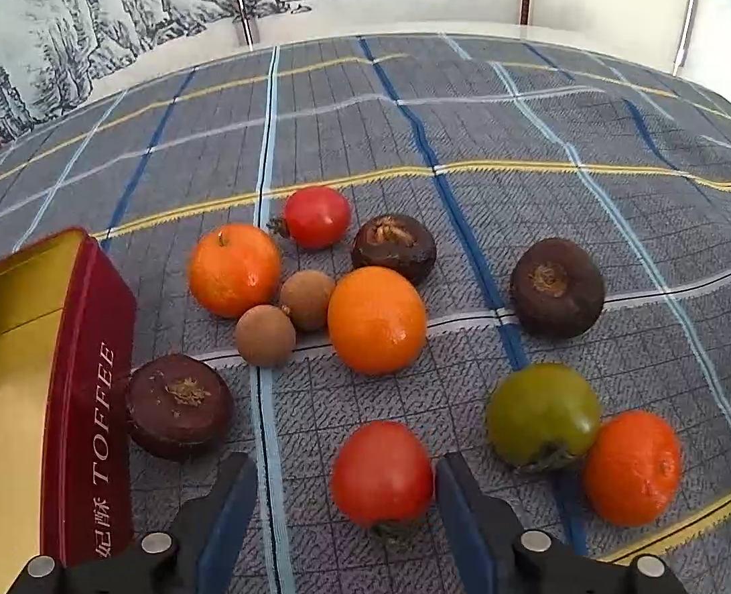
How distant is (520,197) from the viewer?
222 mm

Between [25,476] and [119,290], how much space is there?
103 mm

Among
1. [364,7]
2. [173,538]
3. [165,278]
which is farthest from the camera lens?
[364,7]

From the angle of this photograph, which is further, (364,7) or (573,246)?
(364,7)

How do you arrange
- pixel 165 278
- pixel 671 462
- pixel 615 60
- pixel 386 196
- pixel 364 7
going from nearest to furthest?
pixel 671 462 → pixel 165 278 → pixel 386 196 → pixel 615 60 → pixel 364 7

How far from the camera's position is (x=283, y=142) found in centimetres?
27.3

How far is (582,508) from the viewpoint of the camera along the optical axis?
11.6 cm

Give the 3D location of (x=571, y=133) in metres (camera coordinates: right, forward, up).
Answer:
(0.159, 0.276, 0.132)

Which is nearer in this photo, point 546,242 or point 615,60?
point 546,242

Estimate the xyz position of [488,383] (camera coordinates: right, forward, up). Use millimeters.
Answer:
(47, 150, -32)

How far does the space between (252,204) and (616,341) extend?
20.2cm

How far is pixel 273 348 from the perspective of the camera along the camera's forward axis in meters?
0.150

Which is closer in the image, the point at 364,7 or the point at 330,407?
the point at 330,407

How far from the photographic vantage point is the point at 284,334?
0.152m

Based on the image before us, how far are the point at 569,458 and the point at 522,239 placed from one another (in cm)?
12.1

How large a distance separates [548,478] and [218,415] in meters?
0.118

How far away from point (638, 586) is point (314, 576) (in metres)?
0.098

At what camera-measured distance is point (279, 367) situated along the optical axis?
0.161 metres

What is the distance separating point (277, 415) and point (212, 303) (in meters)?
0.052

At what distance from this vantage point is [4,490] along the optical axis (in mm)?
124

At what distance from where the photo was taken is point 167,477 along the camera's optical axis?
132mm

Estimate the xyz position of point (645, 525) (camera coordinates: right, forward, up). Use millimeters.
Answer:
(105, 108, -78)

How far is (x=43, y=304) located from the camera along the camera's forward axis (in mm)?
181
